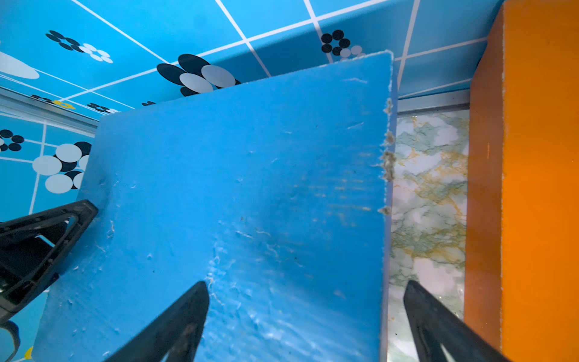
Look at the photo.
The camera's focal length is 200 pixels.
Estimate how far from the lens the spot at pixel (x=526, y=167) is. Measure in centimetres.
Approximately 16.2 cm.

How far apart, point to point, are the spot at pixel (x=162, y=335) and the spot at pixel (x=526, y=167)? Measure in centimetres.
My estimate is 25.3 cm.

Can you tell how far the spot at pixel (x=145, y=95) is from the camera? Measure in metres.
Estimated at 0.407 m.

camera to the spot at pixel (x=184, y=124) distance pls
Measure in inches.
6.8 in.

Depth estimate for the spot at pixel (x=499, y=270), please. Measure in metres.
Roughly 0.160 m.

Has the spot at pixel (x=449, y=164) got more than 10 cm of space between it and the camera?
yep

